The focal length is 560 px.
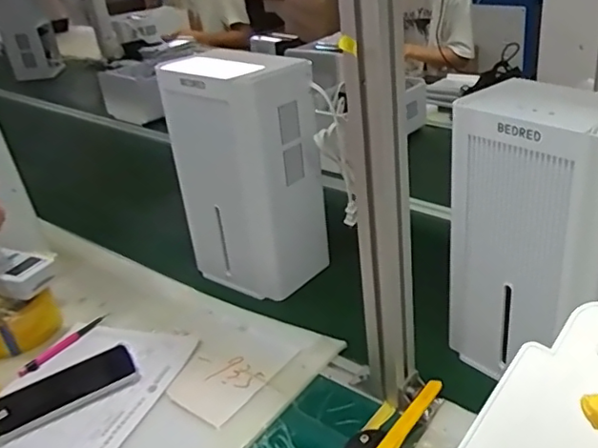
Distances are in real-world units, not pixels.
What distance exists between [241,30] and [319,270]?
7.028 ft

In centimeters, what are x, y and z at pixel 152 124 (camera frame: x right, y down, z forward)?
(-42.9, -30.6, 180.5)

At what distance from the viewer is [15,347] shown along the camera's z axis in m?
0.896

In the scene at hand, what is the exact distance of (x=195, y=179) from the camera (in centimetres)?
90.7

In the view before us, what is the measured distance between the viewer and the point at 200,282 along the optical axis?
102.1 cm

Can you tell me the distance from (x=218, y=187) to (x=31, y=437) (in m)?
0.387

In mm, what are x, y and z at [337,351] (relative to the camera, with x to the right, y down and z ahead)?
(56, 172, 774)

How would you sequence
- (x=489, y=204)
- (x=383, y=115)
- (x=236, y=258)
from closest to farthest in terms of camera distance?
(x=383, y=115) → (x=489, y=204) → (x=236, y=258)

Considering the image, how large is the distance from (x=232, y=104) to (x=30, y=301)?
0.400 metres

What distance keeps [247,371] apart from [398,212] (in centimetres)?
33.1

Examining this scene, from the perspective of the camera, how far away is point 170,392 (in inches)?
29.83

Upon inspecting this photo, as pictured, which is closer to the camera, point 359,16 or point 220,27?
point 359,16

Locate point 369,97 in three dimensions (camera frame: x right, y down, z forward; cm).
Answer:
(6.4, -11.4, 49.5)

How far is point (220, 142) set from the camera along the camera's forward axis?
2.742 feet

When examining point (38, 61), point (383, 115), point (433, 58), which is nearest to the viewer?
point (383, 115)

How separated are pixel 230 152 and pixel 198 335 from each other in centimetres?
26.3

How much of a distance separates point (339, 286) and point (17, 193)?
518 mm

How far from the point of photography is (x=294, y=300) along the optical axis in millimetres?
933

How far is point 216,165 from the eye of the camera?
867 millimetres

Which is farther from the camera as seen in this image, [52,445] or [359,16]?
[52,445]

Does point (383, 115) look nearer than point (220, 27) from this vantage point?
Yes

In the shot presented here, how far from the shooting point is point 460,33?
193.2cm

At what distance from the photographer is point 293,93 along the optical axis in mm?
811
